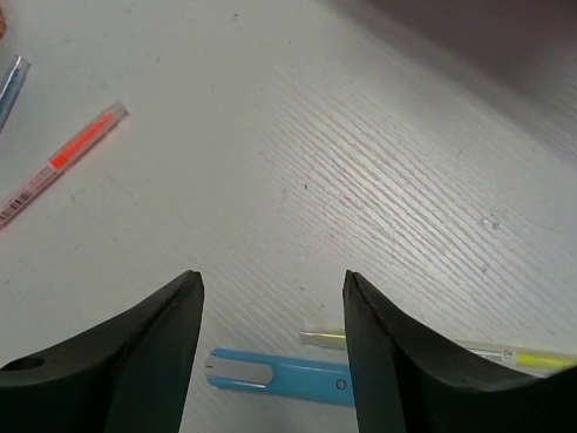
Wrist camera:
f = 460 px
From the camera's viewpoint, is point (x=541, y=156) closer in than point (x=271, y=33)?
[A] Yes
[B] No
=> [A]
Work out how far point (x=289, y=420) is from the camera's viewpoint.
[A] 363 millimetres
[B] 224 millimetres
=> [B]
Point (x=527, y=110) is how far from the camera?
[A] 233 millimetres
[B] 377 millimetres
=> [A]
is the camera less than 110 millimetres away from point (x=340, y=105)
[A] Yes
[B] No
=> [B]
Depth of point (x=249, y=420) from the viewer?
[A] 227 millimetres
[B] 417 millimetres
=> [A]
